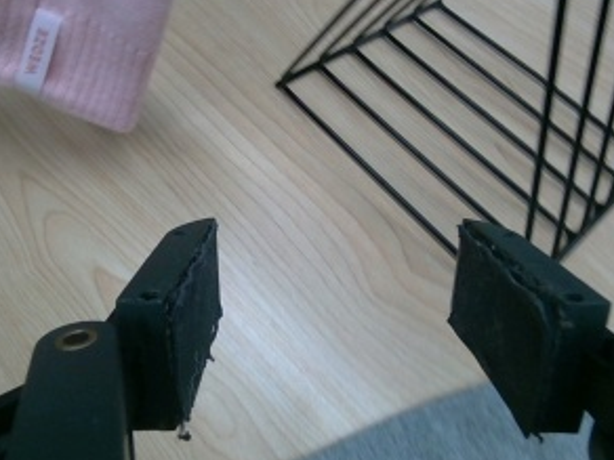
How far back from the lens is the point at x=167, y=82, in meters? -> 0.281 m
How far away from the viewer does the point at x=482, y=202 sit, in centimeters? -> 26.6 cm
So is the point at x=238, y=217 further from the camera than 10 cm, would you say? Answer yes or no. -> yes
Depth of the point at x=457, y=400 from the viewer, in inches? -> 8.1 in
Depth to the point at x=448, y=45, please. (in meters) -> 0.326 m
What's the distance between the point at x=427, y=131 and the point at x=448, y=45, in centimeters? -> 8.5 cm
